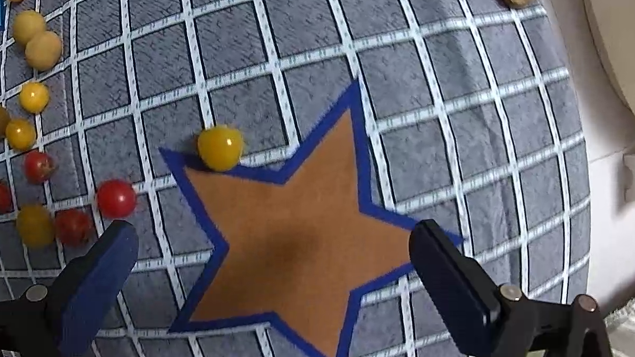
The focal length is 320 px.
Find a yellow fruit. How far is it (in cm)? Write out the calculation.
Position in the image: (220, 143)
Opposite edges: (197, 148), (242, 148)
Span in pixels = 242 - 197 = 45 px
Actual span ≈ 2.4 cm
Depth = focal length · actual span / span in pixels = 320 · 2.4 / 45 = 17.1 cm
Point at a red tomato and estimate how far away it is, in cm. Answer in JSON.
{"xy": [115, 195], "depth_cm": 16.7}
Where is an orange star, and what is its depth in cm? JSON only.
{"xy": [301, 238], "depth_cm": 17.0}
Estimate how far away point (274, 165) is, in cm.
17.5
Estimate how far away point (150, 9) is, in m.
0.189
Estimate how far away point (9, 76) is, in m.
0.197
